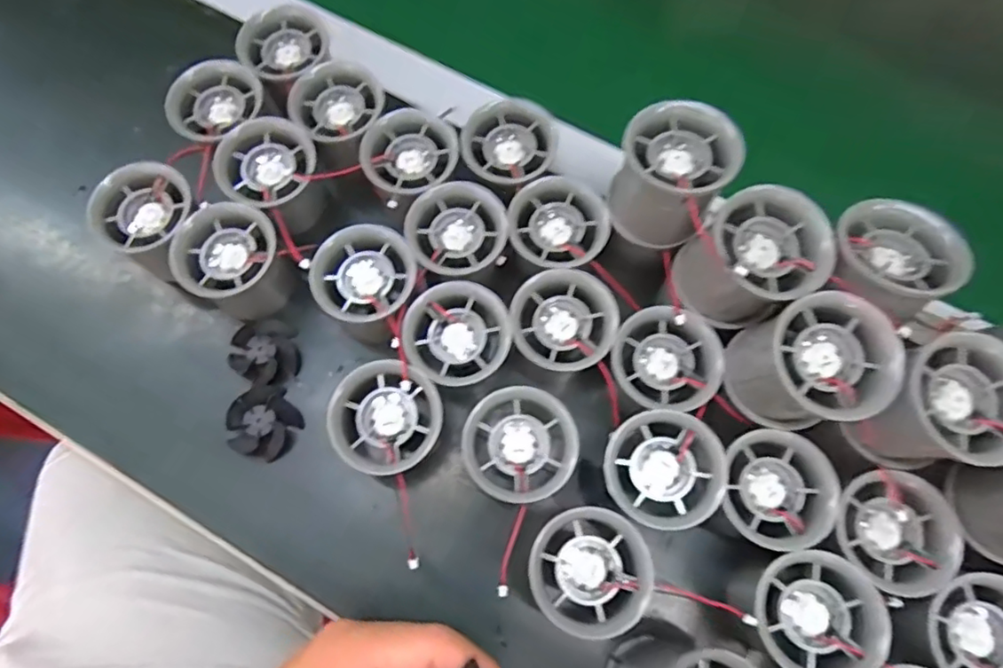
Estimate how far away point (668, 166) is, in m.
0.285
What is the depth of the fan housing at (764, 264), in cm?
29.6
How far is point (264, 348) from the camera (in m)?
0.351
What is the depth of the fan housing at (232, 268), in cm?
35.4
